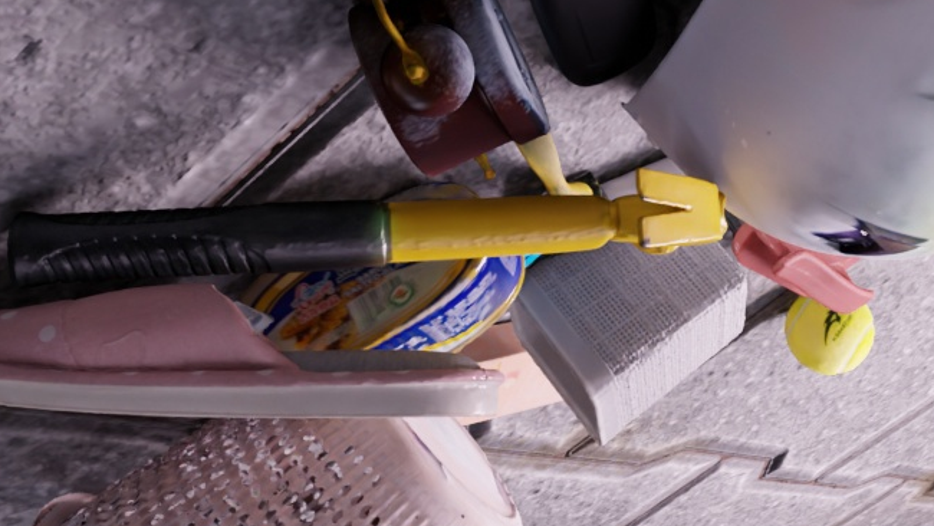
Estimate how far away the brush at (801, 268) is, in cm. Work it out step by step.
Edge pixels: (731, 248), (872, 295)
Actual size parallel to the image plane ≈ 9.3 cm
Size in the image = √((872 − 731)² + (295 − 248)²) = 149 px
Focal length ≈ 1320 px
Depth = focal length × actual size ÷ size in the image = 1320 × 9.3 ÷ 149 = 82.4 cm
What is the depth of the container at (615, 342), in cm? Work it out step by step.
Edge pixels: (550, 383), (719, 244)
Actual size parallel to the image plane ≈ 12.6 cm
Size in the image = √((719 − 550)² + (383 − 244)²) = 219 px
Depth = focal length × actual size ÷ size in the image = 1320 × 12.6 ÷ 219 = 75.9 cm
